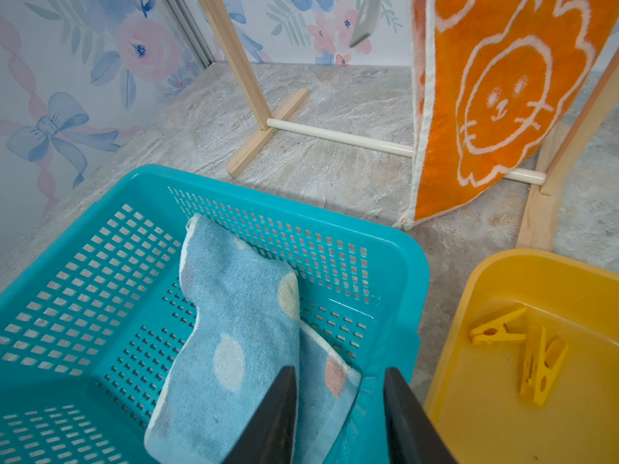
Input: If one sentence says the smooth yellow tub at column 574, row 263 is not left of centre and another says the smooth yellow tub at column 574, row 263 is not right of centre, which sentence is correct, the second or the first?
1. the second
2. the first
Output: 2. the first
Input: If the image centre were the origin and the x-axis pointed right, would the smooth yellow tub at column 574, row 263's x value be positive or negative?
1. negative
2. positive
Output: 2. positive
